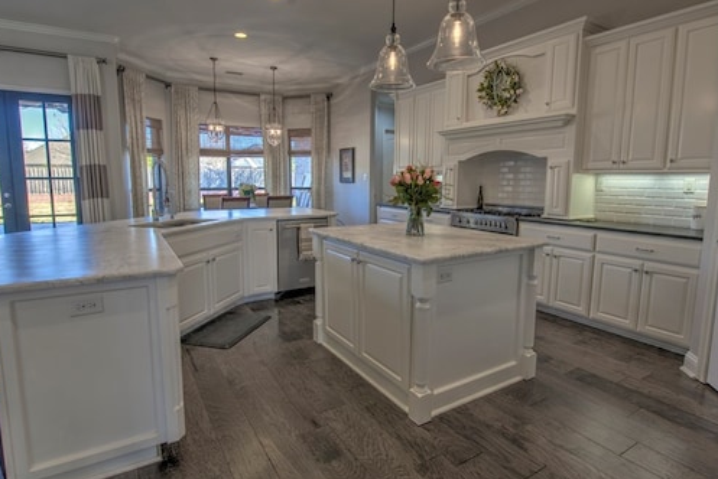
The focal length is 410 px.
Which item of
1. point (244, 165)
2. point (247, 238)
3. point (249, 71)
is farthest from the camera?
point (244, 165)

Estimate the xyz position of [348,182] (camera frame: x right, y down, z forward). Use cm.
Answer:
(-19, -106, 752)

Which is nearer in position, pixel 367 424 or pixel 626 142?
pixel 367 424

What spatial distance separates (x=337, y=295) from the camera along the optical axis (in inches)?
115

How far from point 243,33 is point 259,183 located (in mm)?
3582

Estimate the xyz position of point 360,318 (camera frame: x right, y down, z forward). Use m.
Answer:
(0.01, 0.51, 2.65)

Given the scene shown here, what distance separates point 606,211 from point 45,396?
429cm

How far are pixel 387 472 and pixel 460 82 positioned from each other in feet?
13.2

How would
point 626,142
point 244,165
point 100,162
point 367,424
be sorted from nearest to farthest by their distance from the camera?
1. point 367,424
2. point 626,142
3. point 100,162
4. point 244,165

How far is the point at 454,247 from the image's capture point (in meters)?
2.29

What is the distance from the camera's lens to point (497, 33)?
4.49 m

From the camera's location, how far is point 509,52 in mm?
4026

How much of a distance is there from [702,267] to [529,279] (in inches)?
46.9

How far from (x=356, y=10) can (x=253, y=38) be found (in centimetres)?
156

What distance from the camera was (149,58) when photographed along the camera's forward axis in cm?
601

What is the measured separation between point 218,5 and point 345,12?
1327mm

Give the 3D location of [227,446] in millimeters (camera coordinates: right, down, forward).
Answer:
(-637, 1003, 2015)

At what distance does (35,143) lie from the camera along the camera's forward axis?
481cm

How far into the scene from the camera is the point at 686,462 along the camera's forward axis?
1.89 m

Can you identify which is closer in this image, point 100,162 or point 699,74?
point 699,74

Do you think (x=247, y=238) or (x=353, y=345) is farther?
(x=247, y=238)

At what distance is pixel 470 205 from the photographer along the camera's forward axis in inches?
195

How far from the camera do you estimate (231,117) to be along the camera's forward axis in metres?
7.82
